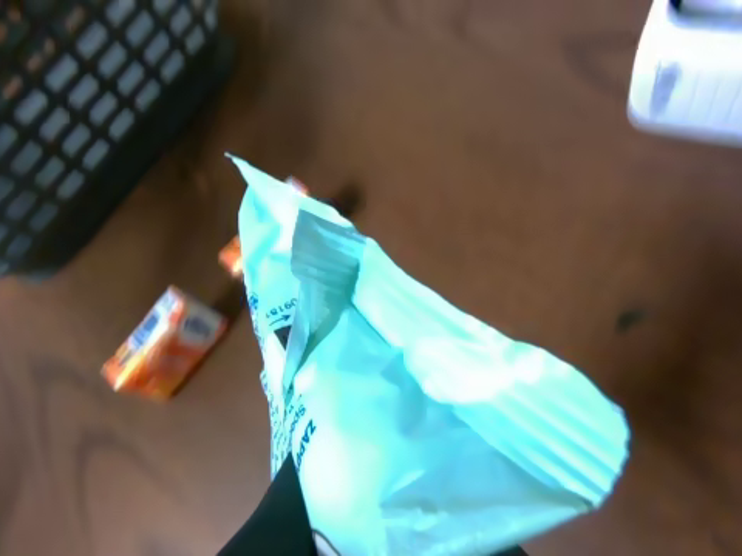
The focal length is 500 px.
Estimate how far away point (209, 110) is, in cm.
50.4
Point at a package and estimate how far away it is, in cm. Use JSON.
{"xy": [450, 434], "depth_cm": 6.8}
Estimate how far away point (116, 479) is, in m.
0.366
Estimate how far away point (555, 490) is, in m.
0.063
